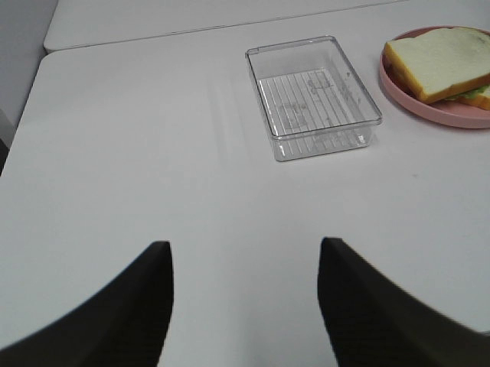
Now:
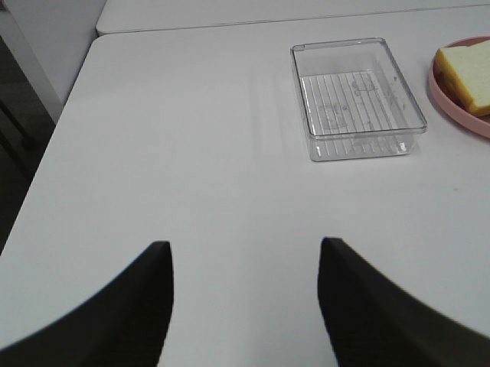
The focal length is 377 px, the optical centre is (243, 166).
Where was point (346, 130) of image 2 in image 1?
[307, 128]
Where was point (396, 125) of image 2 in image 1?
[353, 119]
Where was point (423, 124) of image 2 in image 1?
[379, 115]
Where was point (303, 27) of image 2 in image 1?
[256, 31]
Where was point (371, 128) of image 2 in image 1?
[330, 123]
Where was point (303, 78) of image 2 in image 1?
[261, 80]
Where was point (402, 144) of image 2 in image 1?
[360, 136]
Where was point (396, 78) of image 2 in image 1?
[349, 74]
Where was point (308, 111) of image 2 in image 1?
[269, 112]
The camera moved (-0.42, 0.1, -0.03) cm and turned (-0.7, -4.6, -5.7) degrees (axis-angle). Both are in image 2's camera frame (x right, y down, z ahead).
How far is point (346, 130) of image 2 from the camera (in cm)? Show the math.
Same point in image 1: (307, 128)
Lens distortion: small
With the camera's turn undone = (307, 128) rotated by (0.7, 4.6, 5.7) degrees = (342, 131)
Disparity in x = 342 − 346 = -4 px, too small to triangulate
Estimated depth ≈ 49.9 cm
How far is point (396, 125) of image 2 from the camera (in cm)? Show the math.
Same point in image 1: (353, 119)
Lens distortion: small
With the camera's turn undone = (353, 119) rotated by (0.7, 4.6, 5.7) degrees = (391, 126)
Disparity in x = 391 − 396 = -5 px, too small to triangulate
Estimated depth ≈ 49.9 cm
